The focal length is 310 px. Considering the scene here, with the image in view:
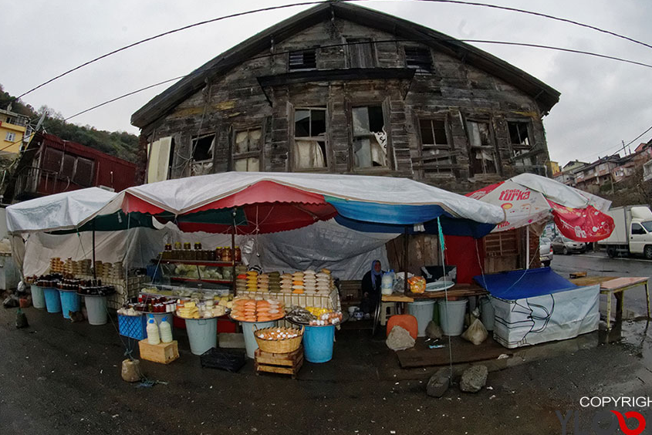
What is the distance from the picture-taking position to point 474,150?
11018mm

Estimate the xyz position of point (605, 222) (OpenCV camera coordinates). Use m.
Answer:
(6.27, 0.11, 6.85)

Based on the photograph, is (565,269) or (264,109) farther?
(565,269)

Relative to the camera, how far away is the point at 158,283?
27.4 ft

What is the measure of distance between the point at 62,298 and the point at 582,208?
45.0ft

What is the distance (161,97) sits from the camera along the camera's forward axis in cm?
1260

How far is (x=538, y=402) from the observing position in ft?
14.1

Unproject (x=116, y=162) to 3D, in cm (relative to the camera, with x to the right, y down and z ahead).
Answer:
(-1593, -421, 2397)

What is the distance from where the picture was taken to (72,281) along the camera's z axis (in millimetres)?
9363

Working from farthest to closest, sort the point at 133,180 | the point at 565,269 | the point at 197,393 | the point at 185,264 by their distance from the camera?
the point at 133,180, the point at 565,269, the point at 185,264, the point at 197,393

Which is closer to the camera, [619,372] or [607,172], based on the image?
[619,372]

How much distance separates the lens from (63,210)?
7.78 meters

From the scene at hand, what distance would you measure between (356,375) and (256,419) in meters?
1.90

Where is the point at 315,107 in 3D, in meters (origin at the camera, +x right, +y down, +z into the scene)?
(-0.36, -3.75, 10.61)

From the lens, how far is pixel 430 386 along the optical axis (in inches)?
182

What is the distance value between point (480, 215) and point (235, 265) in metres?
5.30

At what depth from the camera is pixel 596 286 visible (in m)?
6.62

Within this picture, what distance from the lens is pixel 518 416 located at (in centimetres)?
398

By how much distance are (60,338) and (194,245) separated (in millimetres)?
3523

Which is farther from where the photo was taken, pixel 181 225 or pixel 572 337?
pixel 181 225

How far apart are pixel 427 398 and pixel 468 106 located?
1026 centimetres

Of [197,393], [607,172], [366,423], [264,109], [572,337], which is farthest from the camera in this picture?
[607,172]

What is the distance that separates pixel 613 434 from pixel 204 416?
496 cm
